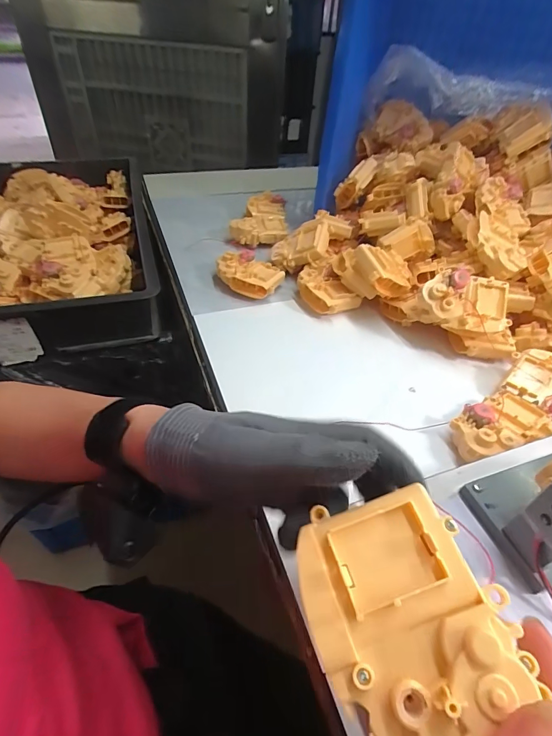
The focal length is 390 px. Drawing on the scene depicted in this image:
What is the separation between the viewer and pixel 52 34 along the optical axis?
1.44 meters

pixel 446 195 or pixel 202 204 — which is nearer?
pixel 446 195

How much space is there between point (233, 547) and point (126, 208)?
748 millimetres

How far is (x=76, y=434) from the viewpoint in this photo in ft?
0.83

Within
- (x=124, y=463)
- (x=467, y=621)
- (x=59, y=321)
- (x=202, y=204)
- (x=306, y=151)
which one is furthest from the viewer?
(x=306, y=151)

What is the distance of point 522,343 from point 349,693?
1.443 ft

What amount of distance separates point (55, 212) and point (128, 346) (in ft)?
0.76

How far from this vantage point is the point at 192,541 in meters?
0.89

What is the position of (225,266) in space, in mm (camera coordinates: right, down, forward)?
(-71, -141, 537)

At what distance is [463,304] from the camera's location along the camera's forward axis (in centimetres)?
44.2

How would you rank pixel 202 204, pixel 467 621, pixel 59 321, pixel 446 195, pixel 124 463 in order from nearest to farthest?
1. pixel 467 621
2. pixel 124 463
3. pixel 59 321
4. pixel 446 195
5. pixel 202 204

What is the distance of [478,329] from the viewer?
1.445 ft

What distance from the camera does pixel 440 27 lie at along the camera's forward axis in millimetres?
649

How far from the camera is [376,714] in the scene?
0.14 meters

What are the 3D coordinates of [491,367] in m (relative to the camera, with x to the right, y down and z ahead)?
(0.264, -0.001, 0.473)

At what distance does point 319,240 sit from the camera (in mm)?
544

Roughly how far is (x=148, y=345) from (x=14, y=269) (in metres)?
0.21

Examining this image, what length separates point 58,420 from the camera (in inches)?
10.43

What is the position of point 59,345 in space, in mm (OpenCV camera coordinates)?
(-288, -30, 513)

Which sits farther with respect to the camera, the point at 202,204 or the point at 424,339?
the point at 202,204

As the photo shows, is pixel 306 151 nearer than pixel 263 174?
No

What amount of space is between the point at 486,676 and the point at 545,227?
1.891 feet

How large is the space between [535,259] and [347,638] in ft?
1.65
